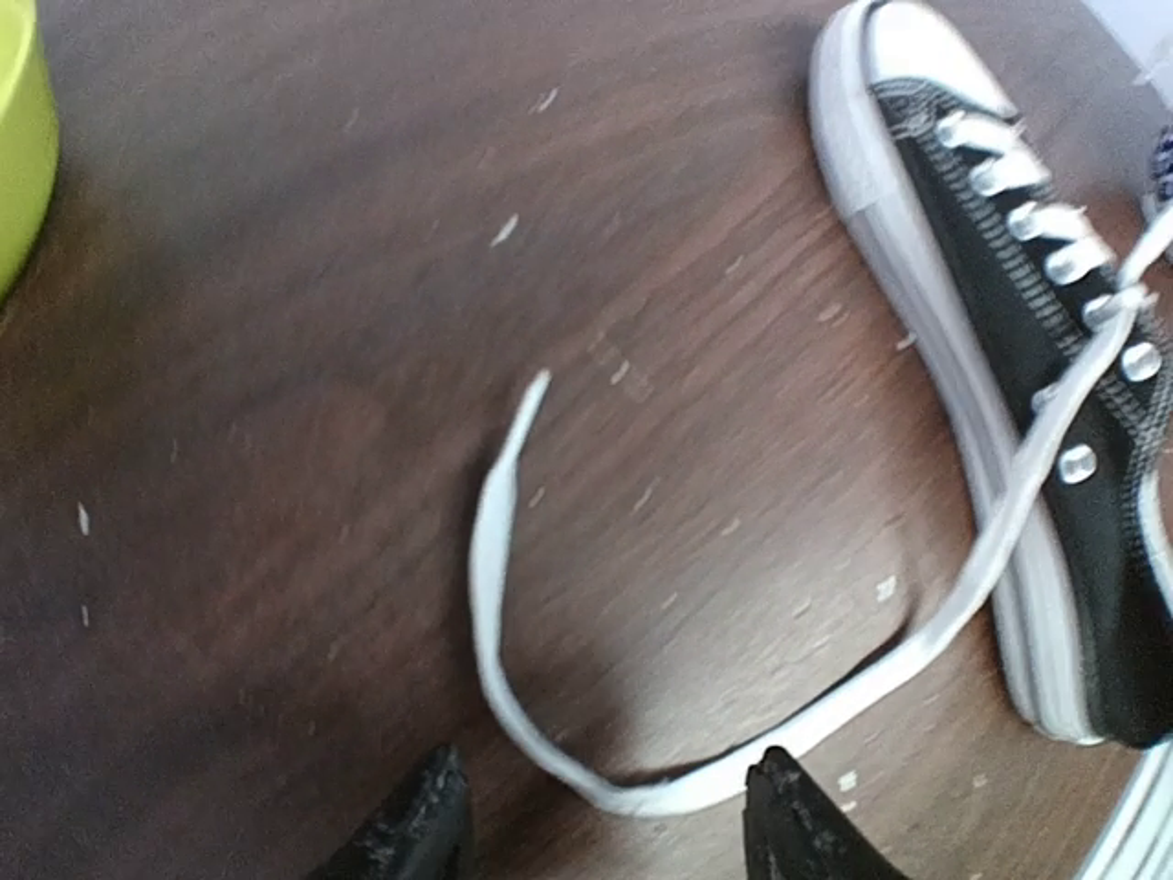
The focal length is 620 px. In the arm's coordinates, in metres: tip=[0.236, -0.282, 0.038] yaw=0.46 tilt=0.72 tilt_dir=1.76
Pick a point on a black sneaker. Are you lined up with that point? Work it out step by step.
Black sneaker: at (999, 275)
Where the gripper would land if it went straight down: (576, 744)
Gap right in the picture: about 0.106 m
Gap up in the picture: about 0.111 m
Picture right, in the arm's axes = (cos(yaw), sin(yaw)) = (cos(0.46), sin(0.46)) = (0.896, 0.444)
Picture up, in the arm's axes = (-sin(yaw), cos(yaw)) = (-0.444, 0.896)
Move = gap right * picture right + gap up * picture up = 0.106 * (0.896, 0.444) + 0.111 * (-0.444, 0.896) = (0.046, 0.147) m
Target = tip + move = (0.236, -0.282) + (0.046, 0.147) = (0.282, -0.135) m
Distance to move = sqrt(0.046^2 + 0.147^2) = 0.154 m
Lined up (within 0.02 m)? 0.154 >= 0.02, so no
